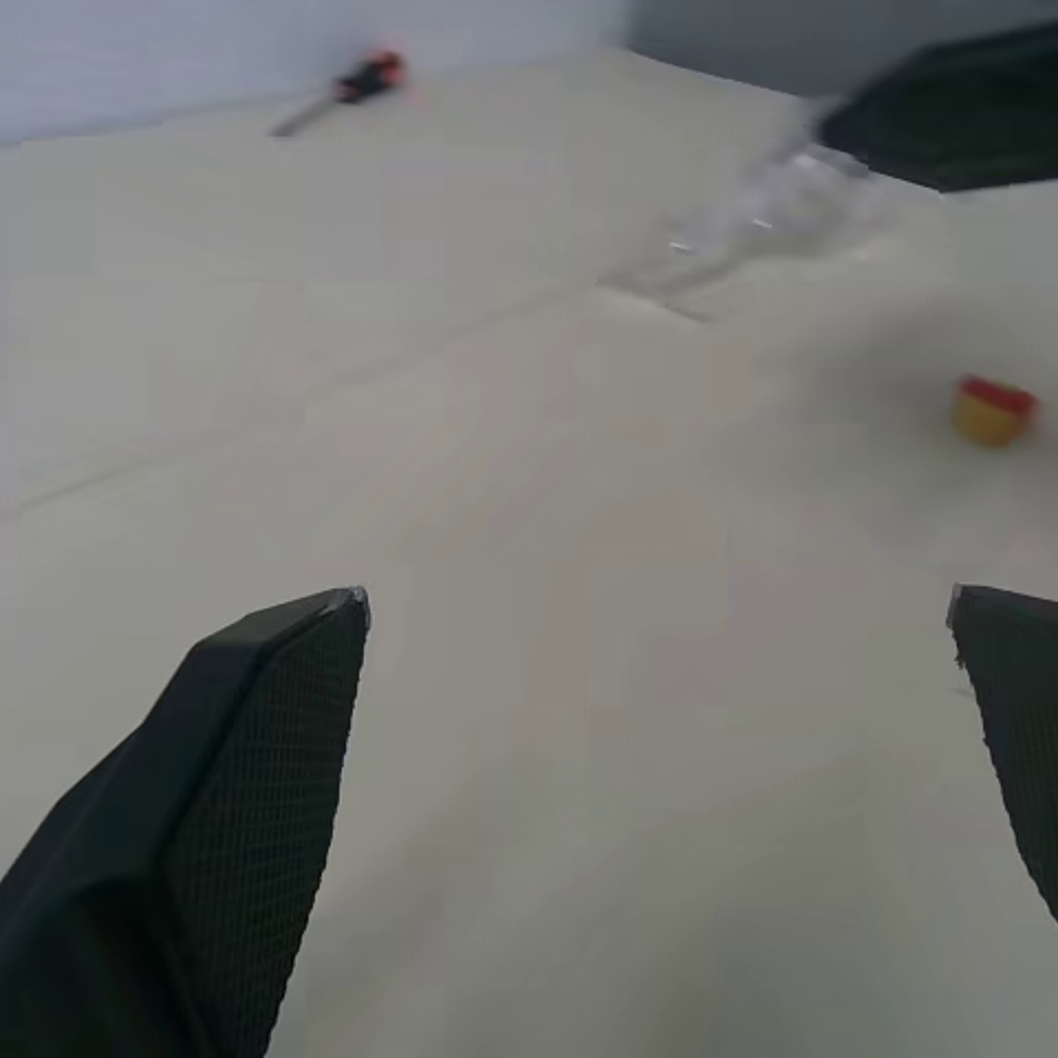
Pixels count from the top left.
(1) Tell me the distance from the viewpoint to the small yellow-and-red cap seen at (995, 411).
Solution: ~31.1 cm
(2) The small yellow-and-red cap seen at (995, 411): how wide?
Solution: ~2.7 cm
